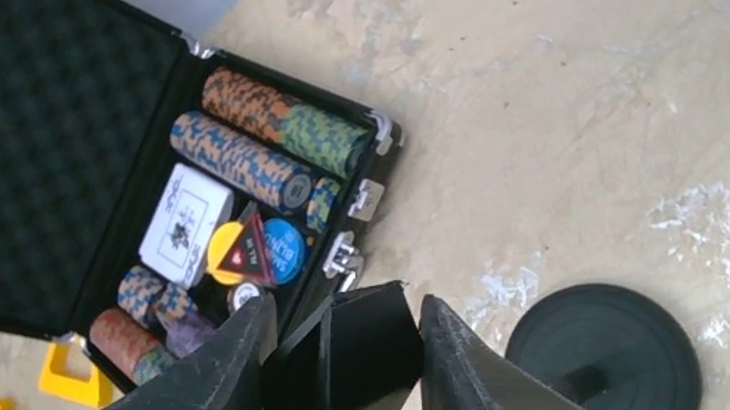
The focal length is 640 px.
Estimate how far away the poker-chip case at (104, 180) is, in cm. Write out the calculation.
True span ≈ 29.6 cm
Endpoints: (52, 336), (158, 20)
Apparent span = √((158 − 52)² + (336 − 20)²) = 333 px
Distance from the camera = focal length × true span ÷ apparent span = 640 × 29.6 ÷ 333 = 56.9 cm
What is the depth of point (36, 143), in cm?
52.6
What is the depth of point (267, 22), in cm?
56.6
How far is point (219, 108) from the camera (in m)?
0.522
